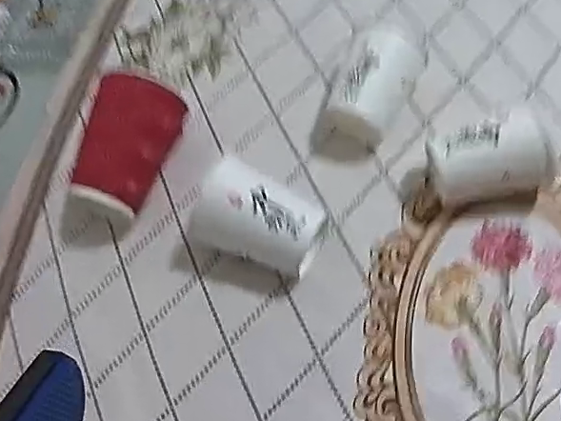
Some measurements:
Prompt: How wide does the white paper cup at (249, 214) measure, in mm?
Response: About 58mm across.

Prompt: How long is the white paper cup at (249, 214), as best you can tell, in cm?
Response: 9cm end to end.

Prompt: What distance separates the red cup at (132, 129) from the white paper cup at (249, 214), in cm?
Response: The distance is about 13cm.

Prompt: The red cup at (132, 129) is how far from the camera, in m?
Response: The depth is 0.45m.

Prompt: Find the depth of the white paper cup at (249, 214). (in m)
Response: Somewhere near 0.40m.

